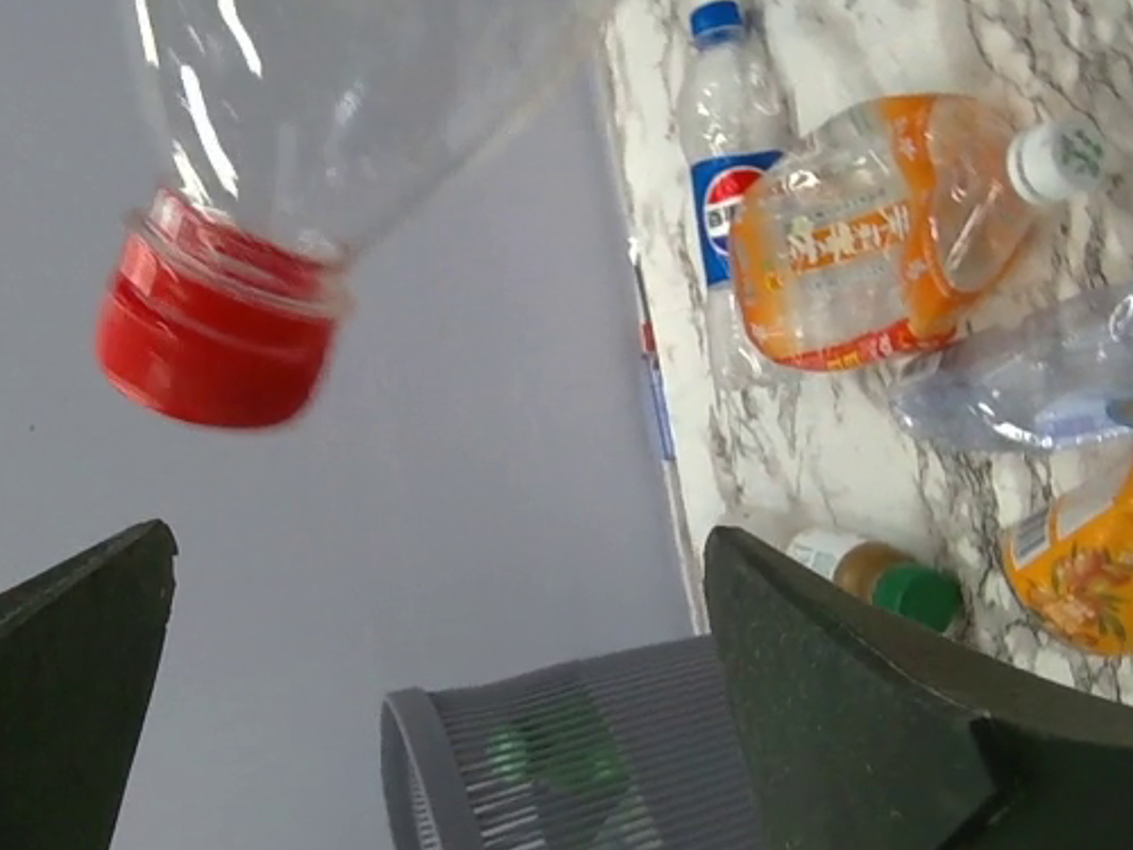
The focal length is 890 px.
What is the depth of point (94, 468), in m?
0.655
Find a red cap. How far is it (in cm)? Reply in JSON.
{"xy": [216, 320], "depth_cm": 11.4}
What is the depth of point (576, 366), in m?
0.769
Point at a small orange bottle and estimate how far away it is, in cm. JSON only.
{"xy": [891, 218], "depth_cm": 41.8}
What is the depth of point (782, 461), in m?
0.604
